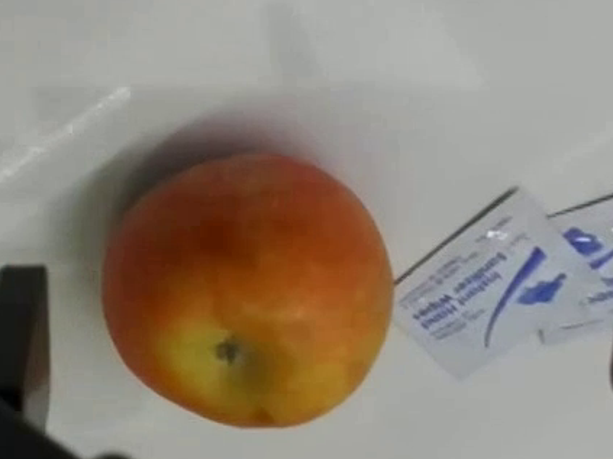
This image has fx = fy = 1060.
From where the picture was taken, the surface at (454, 369) is about 14.6 in away.
The segment joining the apple near (245, 293) and the surface at (235, 45) has a length of 2.8 in.
The depth of the apple near (245, 293) is 10.2 in.
The camera depth at the surface at (523, 86) is 12.5 in.
The distance separating the surface at (371, 5) and the surface at (67, 262) is roughly 4.5 in.
Going straight from the surface at (141, 343) to the surface at (454, 369) covers 5.3 in.
From the lens, the surface at (67, 262) is about 12.2 in away.
Relative to the camera, the surface at (235, 45) sits at a depth of 11.3 in.
